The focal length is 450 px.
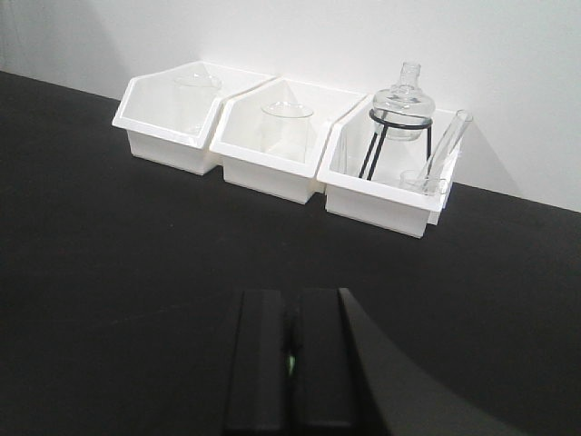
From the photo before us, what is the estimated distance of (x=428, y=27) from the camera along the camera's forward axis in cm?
65.3

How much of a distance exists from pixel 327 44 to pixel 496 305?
0.467 meters

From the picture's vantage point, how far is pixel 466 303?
462 millimetres

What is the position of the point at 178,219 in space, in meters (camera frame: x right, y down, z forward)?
(-0.134, 0.019, 0.550)

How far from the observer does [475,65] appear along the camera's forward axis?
650 millimetres

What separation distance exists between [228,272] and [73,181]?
28.6 centimetres

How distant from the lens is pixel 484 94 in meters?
0.660

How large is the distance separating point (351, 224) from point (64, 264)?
33.1 centimetres

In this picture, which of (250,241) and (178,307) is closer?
(178,307)

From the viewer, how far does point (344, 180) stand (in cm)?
55.0

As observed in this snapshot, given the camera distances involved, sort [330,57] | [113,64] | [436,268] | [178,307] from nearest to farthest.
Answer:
[178,307] < [436,268] < [330,57] < [113,64]

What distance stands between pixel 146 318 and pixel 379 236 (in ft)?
0.960

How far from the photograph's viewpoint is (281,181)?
604mm

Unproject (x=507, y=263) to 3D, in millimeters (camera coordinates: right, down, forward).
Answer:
(257, 71, 532)

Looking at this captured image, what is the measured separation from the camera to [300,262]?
496mm

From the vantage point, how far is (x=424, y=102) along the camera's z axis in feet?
1.815

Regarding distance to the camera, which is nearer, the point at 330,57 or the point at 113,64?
the point at 330,57
